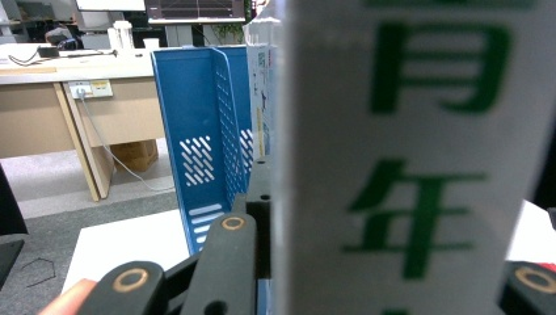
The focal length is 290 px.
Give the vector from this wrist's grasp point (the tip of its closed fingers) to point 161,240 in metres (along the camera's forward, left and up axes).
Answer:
(0.332, 0.191, -0.123)

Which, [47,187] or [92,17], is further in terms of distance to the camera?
[92,17]

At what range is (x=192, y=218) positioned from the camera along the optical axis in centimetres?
49.2

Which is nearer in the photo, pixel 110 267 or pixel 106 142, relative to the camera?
pixel 110 267

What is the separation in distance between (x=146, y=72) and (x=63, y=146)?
0.57m

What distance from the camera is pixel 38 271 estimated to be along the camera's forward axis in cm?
118.2

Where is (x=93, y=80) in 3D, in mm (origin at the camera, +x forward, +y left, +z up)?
(1346, 876, 368)

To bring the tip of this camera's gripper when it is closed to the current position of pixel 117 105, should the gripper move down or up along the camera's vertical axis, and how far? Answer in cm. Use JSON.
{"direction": "up", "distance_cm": 27.4}

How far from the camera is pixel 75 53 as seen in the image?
1606mm

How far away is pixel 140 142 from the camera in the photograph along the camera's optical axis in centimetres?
183.1

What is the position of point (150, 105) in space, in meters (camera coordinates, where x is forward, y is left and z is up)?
(1.502, 0.674, 0.276)

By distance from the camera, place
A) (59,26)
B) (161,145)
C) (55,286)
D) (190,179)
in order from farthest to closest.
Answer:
(59,26) > (161,145) > (55,286) > (190,179)

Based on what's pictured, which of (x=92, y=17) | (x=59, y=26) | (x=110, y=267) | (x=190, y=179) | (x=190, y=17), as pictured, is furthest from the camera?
(x=59, y=26)

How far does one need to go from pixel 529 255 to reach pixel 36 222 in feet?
6.31

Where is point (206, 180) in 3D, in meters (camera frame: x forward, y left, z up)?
(0.502, 0.125, -0.040)

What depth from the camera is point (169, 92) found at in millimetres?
409

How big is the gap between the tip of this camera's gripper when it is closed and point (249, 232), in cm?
4.4

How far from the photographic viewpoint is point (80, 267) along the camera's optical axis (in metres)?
0.40

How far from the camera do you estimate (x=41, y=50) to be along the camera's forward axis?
147.1 centimetres

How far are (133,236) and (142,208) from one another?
4.041 ft

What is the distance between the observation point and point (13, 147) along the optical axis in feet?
4.45

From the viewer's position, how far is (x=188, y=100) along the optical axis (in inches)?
16.73

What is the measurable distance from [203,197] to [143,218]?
10.7cm

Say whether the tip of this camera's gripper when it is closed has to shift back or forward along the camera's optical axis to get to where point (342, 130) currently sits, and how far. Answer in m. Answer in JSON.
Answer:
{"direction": "back", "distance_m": 0.070}

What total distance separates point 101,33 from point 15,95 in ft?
9.60

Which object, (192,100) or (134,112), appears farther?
(134,112)

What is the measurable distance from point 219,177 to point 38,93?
4.287ft
